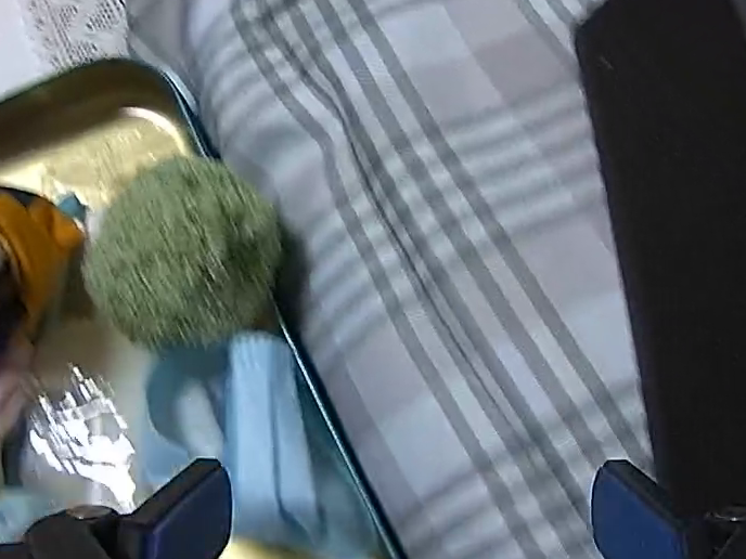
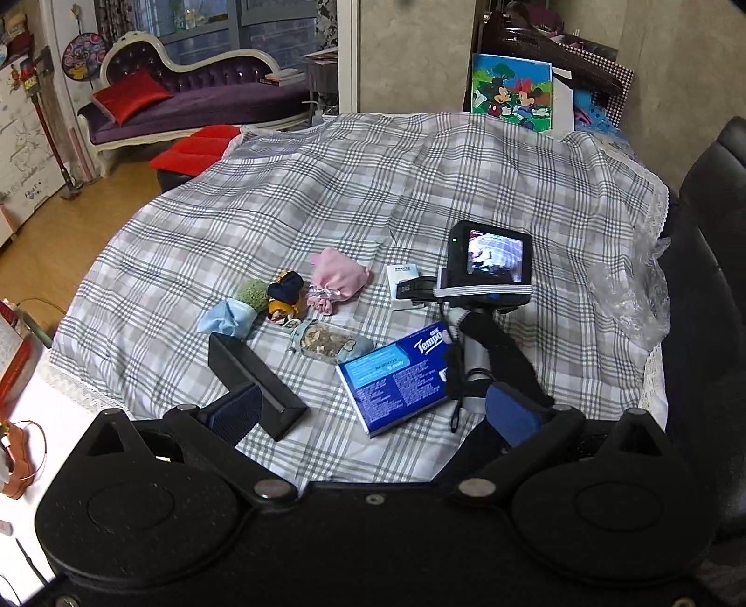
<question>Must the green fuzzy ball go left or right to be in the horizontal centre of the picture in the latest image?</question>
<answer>right</answer>
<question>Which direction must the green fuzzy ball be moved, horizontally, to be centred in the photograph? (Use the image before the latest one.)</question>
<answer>right</answer>
